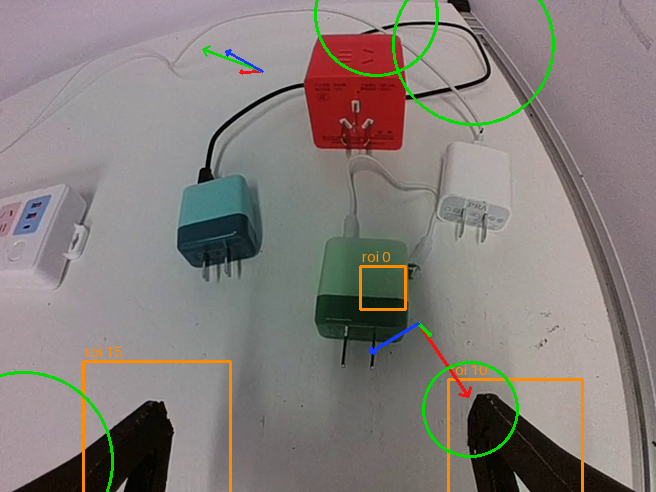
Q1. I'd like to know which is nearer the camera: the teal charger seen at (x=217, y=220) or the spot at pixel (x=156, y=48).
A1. The teal charger seen at (x=217, y=220).

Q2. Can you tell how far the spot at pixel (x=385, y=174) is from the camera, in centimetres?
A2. 22.0 cm.

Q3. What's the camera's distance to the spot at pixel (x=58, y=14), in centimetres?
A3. 35.5 cm.

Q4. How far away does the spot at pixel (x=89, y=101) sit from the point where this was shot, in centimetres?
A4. 33.4 cm.

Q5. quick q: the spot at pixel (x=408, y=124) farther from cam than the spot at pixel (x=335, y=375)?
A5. Yep.

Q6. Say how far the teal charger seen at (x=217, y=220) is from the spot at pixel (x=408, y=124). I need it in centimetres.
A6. 15.3 cm.

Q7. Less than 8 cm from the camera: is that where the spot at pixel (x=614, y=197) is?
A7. Nope.

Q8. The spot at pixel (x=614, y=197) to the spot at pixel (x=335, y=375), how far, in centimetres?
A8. 21.5 cm.

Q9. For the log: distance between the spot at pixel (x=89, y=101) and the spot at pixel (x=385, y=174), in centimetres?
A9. 36.0 cm.

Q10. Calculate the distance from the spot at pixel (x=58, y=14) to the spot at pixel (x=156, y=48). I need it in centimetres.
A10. 21.4 cm.

